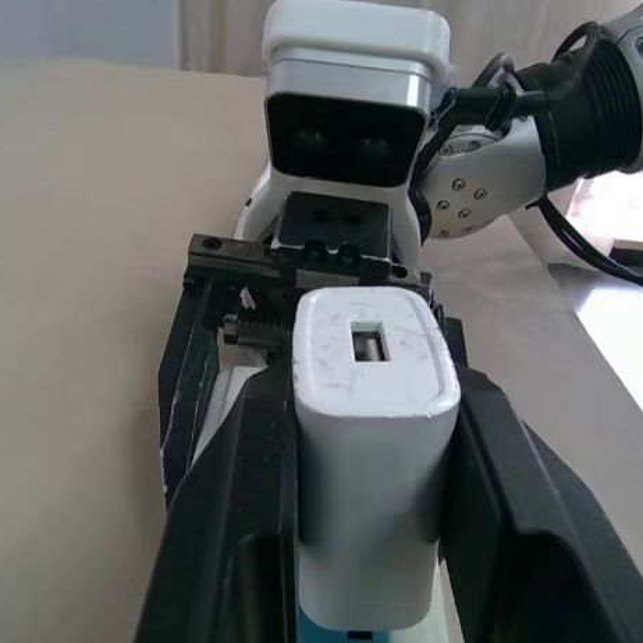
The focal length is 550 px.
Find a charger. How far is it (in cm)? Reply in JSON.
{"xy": [370, 458], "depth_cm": 7.1}
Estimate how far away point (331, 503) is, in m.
0.076
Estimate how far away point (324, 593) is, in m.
0.085
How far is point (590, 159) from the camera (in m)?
0.246
